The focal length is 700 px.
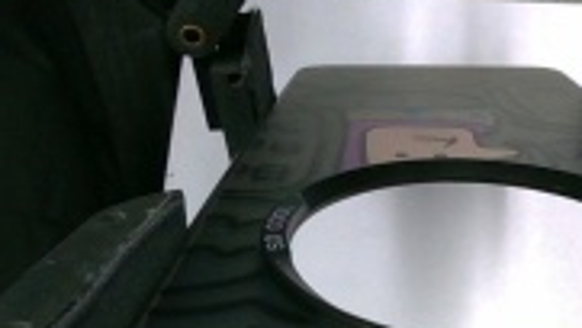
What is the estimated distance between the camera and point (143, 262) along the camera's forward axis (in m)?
0.08

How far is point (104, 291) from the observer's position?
7.4cm

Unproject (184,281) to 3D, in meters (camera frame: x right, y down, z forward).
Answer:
(-0.012, 0.014, 0.086)

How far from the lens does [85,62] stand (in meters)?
0.38

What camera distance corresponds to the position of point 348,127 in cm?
14.5

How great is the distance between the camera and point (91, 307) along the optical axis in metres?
0.07

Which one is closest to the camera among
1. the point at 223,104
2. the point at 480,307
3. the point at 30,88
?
the point at 223,104

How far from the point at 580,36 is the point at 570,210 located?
66mm

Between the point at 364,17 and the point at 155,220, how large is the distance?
18.1 centimetres

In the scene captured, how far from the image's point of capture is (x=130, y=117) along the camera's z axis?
1.222 ft

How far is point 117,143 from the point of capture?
365 millimetres

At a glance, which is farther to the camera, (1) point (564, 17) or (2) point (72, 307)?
(1) point (564, 17)

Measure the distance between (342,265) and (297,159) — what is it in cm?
11.1

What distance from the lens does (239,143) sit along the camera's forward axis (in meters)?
0.16

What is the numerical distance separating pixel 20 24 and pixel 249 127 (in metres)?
0.23

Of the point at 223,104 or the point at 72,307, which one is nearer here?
the point at 72,307

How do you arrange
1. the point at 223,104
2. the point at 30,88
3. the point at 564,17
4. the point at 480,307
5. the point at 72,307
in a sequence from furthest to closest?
the point at 30,88
the point at 564,17
the point at 480,307
the point at 223,104
the point at 72,307

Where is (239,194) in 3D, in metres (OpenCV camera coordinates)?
(-0.007, 0.005, 0.107)

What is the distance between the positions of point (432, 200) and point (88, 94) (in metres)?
0.20

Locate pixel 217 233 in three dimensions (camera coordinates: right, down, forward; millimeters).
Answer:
(-9, 9, 97)

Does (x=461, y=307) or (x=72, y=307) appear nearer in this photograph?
(x=72, y=307)

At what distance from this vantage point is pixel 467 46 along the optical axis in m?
0.25

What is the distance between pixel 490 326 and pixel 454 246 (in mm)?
29
